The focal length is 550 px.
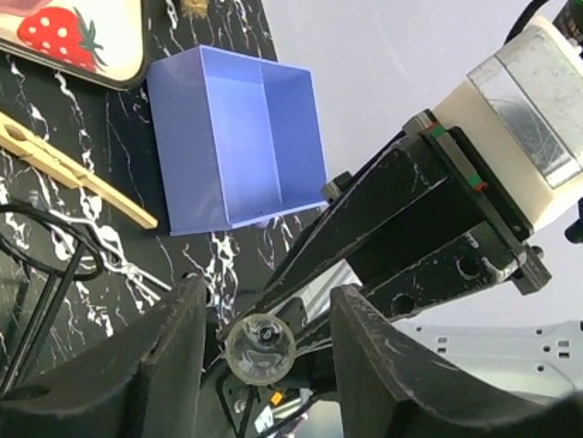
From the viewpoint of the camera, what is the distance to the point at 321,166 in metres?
0.692

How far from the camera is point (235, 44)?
67.7 centimetres

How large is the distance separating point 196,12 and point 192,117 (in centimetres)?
14.6

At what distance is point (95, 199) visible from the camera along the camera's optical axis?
1.500 feet

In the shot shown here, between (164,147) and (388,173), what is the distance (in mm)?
357

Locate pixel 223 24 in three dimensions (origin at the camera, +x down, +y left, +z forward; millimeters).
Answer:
(-234, 82, 660)

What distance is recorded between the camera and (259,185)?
674mm

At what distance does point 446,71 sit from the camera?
0.753 metres

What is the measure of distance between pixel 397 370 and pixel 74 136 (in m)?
0.420

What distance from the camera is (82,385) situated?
0.074 meters

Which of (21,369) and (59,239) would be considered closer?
(21,369)

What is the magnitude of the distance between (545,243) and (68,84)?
0.614 m

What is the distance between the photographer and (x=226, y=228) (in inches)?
19.62

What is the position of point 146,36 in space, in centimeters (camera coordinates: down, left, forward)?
(-17.2, 13.7, 51.3)

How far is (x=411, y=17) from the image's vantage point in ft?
2.446

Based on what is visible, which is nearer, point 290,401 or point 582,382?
point 582,382

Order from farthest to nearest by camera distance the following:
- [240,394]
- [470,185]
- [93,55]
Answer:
1. [240,394]
2. [93,55]
3. [470,185]

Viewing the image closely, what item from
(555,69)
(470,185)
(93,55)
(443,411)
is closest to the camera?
(443,411)

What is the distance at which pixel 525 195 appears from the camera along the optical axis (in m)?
0.198

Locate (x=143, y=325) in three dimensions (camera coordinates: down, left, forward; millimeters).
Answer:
(20, 28, 104)

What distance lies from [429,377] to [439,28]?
0.732 metres

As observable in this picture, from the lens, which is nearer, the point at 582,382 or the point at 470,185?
the point at 470,185

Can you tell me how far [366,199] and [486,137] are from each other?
4.9 centimetres
